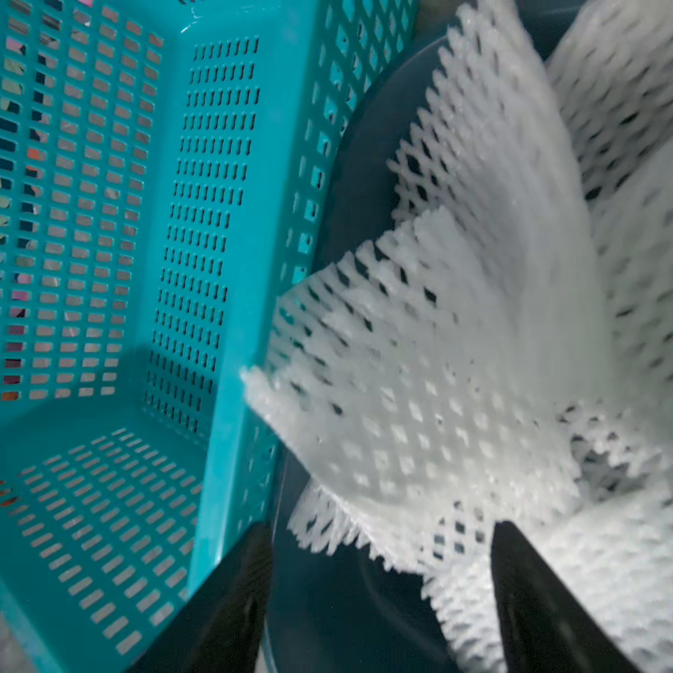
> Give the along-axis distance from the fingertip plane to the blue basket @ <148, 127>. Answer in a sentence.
The remaining forward travel before the fingers are even with the blue basket @ <148, 127> is 25.4 centimetres.
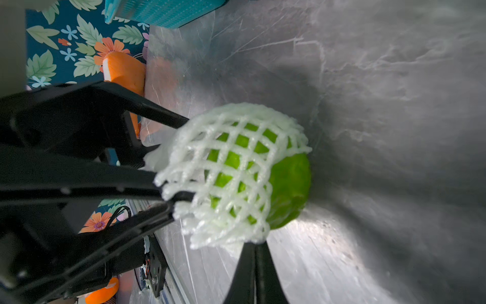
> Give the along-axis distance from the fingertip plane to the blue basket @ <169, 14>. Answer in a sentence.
The remaining forward travel before the fingers are even with the blue basket @ <169, 14> is 25.5 centimetres.
